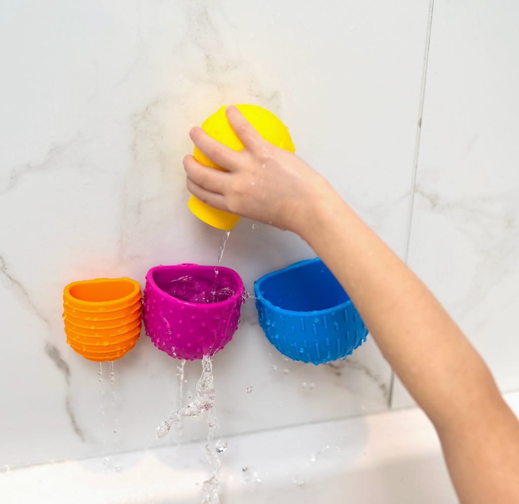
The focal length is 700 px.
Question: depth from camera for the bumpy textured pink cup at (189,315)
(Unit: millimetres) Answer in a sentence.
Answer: The camera is 483 millimetres from the bumpy textured pink cup at (189,315).

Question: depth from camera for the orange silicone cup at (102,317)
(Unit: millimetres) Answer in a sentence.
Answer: The camera is 484 millimetres from the orange silicone cup at (102,317).

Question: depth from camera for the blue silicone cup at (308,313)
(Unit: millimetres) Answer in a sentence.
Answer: The camera is 496 millimetres from the blue silicone cup at (308,313).

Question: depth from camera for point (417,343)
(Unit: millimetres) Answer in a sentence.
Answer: The camera is 409 millimetres from point (417,343).

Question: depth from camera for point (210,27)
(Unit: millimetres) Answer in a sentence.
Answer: The camera is 482 millimetres from point (210,27).

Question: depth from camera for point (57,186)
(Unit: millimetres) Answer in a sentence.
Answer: The camera is 493 millimetres from point (57,186).

